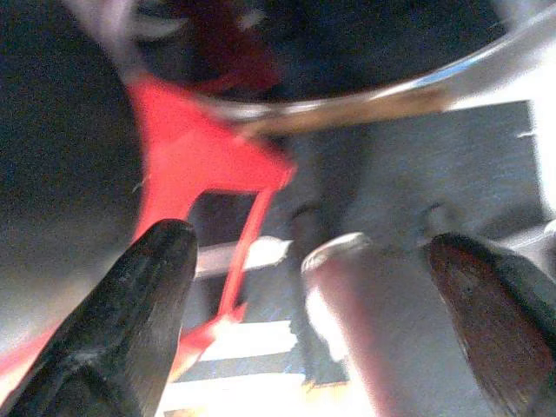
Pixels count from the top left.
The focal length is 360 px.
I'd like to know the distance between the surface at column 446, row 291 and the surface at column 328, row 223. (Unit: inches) 21.1 inches
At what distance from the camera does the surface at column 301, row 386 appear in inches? 25.1 inches
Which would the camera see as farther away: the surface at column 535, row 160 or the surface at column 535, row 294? The surface at column 535, row 160
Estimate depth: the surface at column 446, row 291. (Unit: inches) 3.6 inches
